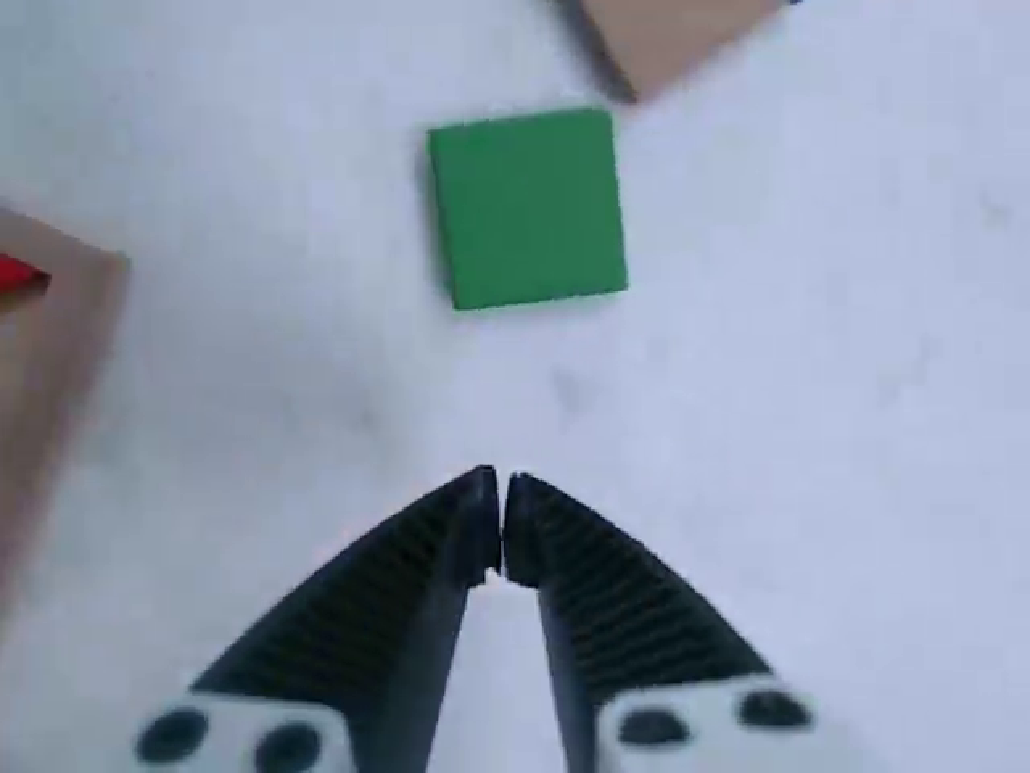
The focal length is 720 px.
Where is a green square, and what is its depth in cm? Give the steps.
Position in the image: (530, 208)
Edges: (515, 116), (535, 303)
Size in pixels = sqrt((535 - 515)^2 + (303 - 116)^2) = 188 px
Actual size: about 3.6 cm
Depth = focal length * actual size / size in pixels = 720 * 3.6 / 188 = 13.8 cm
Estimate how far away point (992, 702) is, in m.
0.180
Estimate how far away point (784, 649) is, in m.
0.175
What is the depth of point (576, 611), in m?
0.096
